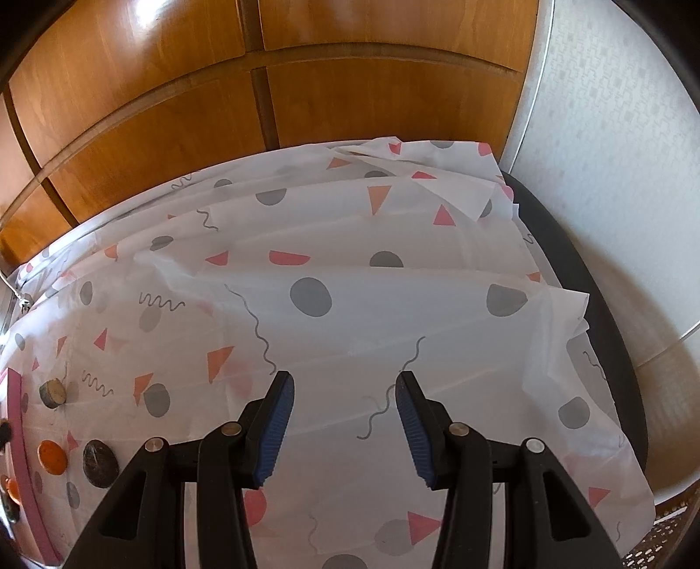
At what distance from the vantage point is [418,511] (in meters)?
0.14

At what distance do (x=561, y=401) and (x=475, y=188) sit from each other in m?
0.23

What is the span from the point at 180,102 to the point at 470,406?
43.4 cm

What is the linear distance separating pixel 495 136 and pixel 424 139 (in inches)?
5.62

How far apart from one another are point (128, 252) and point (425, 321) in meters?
0.31

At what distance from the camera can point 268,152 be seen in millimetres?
305

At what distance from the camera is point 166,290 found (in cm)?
23.1

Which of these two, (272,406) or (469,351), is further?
(469,351)

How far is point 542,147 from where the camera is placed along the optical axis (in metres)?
0.28

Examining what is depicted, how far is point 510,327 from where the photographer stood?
0.16 meters

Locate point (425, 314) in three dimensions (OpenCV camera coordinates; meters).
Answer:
(0.055, 0.006, 0.177)

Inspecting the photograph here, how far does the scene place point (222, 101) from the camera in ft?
0.76

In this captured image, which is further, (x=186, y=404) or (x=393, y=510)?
(x=186, y=404)

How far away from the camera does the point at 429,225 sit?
25.1 cm

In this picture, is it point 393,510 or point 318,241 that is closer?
point 393,510

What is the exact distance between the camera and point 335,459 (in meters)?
0.16

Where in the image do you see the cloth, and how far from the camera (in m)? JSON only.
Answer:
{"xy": [556, 315], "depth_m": 0.144}

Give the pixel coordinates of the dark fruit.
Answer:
[99, 462]

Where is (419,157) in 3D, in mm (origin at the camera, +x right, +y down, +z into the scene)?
(87, -172, 271)
